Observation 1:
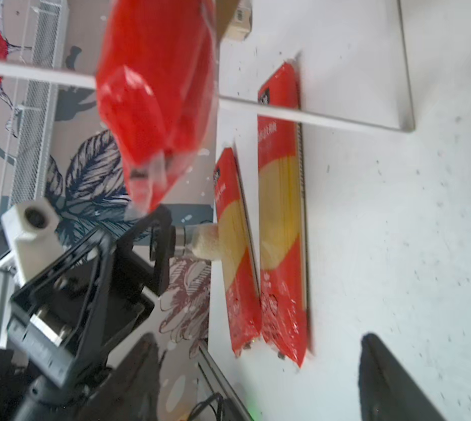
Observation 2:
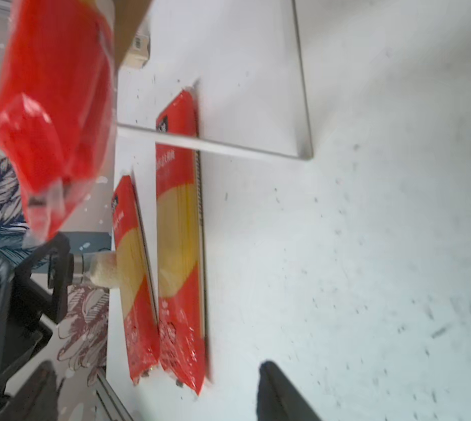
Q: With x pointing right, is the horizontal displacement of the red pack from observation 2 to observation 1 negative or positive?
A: positive
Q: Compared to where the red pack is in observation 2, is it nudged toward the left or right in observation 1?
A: right
